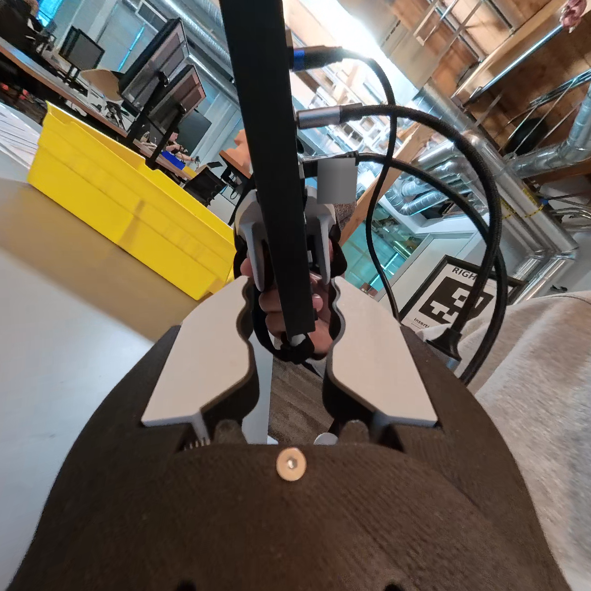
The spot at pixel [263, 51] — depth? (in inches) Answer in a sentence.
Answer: The spot at pixel [263, 51] appears at a camera distance of 3 in.
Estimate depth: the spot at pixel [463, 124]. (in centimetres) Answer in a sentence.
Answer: The spot at pixel [463, 124] sits 233 cm from the camera.
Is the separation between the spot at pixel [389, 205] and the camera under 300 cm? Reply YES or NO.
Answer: NO.
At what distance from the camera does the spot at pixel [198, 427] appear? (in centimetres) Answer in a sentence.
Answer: The distance between the lens and the spot at pixel [198, 427] is 6 cm.
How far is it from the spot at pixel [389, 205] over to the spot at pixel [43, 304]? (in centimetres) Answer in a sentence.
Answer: From the spot at pixel [389, 205] to the spot at pixel [43, 304] it is 462 cm.
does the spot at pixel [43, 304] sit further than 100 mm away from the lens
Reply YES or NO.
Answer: YES.
